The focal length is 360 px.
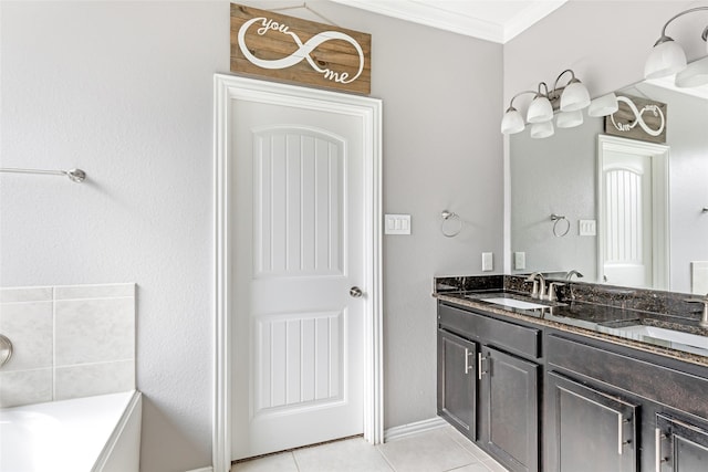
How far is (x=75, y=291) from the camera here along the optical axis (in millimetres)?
1575

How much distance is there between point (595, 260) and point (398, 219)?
1.10 m

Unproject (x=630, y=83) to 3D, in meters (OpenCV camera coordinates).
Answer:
(1.35, -0.75, 1.74)

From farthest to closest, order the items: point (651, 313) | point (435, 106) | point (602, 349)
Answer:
point (435, 106)
point (651, 313)
point (602, 349)

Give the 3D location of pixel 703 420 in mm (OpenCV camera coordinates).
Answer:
(1017, 539, 1035)

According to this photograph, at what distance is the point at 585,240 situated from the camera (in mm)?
2012

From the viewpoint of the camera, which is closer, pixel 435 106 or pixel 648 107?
pixel 648 107

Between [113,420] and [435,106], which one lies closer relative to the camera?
[113,420]

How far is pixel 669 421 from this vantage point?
1113 mm

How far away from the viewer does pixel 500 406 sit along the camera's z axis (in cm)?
176

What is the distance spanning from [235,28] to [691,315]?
252 cm

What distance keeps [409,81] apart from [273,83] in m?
0.85

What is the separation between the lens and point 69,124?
158 centimetres

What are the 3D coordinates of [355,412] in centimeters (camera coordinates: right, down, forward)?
(1, 106, 213)

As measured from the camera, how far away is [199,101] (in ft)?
5.83

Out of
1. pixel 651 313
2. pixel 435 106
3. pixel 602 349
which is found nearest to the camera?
pixel 602 349

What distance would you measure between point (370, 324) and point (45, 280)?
5.17 feet

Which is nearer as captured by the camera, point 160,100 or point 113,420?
point 113,420

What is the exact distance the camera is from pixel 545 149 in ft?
7.36

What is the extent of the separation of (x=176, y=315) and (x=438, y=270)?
4.99ft

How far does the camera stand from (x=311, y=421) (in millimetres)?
2047

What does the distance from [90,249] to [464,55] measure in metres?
2.41

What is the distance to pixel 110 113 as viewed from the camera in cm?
164
